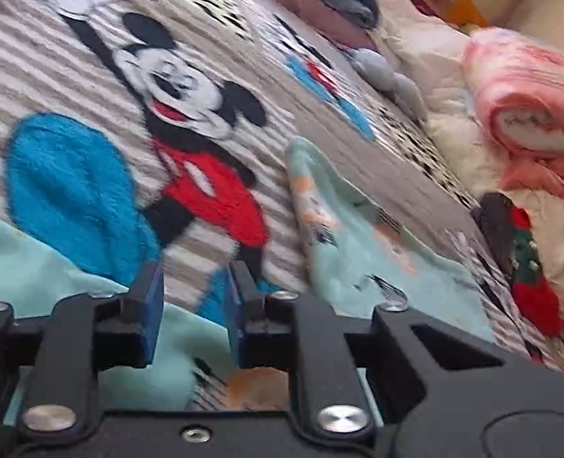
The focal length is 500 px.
The surface at (74, 314) is at a depth of 9.4cm.
The surface at (529, 340) lies at a distance from the surface at (523, 169) of about 52.0cm.
Of the surface at (518, 298) and the surface at (523, 169), the one with the larger depth is the surface at (523, 169).
The surface at (148, 112) sits 32.6cm from the camera.
Between the surface at (529, 340) and the surface at (189, 146), the object deeper in the scene is the surface at (529, 340).
The surface at (201, 224) is at a depth of 28.4cm.
